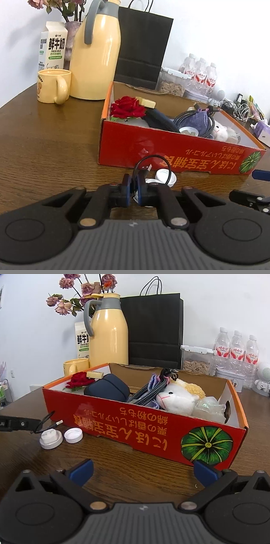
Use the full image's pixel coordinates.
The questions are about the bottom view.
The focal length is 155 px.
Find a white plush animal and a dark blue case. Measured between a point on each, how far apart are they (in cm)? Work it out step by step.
White plush animal: at (177, 398), depth ≈ 22.4 cm
Dark blue case: at (107, 390), depth ≈ 26.3 cm
Offset in the image plane ≈ 11.5 cm
Depth offset = 26.3 - 22.4 = 3.9 cm
Distance = √(offset in the image plane² + depth offset²) = √(11.5² + 3.9²) = 12.1 cm
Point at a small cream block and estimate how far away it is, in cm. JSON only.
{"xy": [95, 375], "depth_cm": 27.9}
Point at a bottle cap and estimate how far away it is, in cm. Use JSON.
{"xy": [73, 435], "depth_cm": 22.1}
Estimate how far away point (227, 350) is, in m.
0.480
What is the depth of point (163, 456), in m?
0.197
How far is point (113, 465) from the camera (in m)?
0.188
